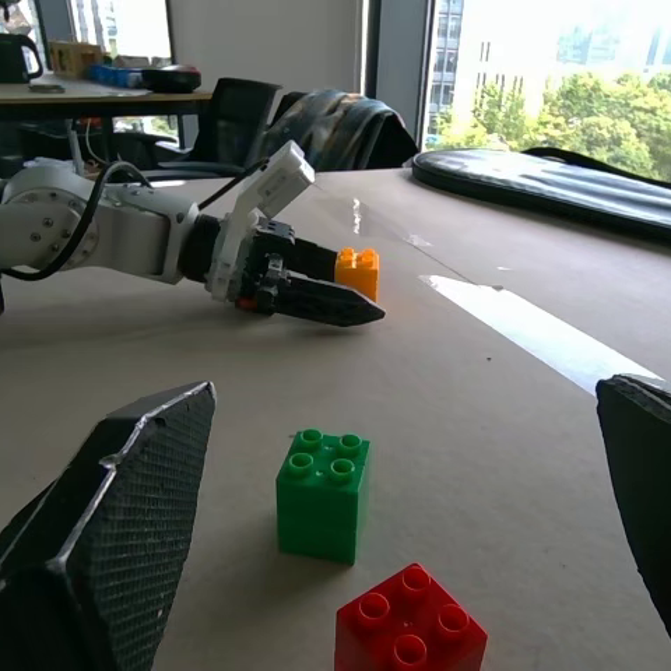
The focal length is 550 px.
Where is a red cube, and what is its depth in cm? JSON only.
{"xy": [404, 625], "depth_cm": 15.2}
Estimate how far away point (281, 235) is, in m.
0.373
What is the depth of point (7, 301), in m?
0.396
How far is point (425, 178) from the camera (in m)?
0.765
